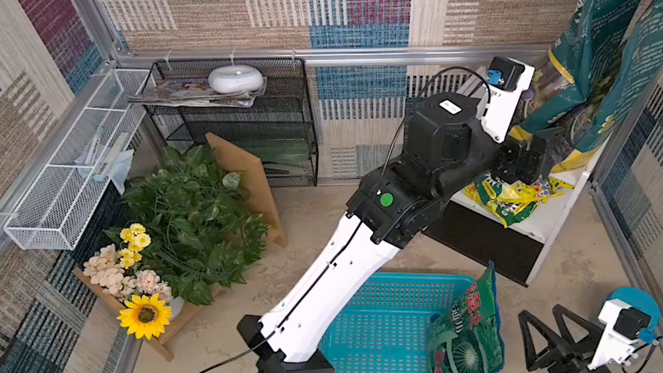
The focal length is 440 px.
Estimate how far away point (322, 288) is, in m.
0.486
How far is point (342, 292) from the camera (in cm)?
49.2
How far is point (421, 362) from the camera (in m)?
0.906
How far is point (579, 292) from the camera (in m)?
1.009
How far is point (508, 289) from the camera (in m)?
1.010
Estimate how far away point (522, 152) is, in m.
0.517
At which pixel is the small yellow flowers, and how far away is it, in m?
(136, 237), 0.712 m
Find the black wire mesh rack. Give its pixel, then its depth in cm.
(277, 128), 112.8 cm
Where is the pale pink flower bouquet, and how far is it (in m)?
(105, 268), 0.760 m
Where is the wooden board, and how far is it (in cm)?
(249, 168), 87.6 cm
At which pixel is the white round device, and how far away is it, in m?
(233, 78), 0.882 m
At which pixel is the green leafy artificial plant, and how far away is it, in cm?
(199, 228), 78.8 cm
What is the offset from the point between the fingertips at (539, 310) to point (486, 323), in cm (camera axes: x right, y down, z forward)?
-5.9, 3.8, 7.7
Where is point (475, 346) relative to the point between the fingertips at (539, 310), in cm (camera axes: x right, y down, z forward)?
-7.2, 8.3, 10.1
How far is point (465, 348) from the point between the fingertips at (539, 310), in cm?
17.1
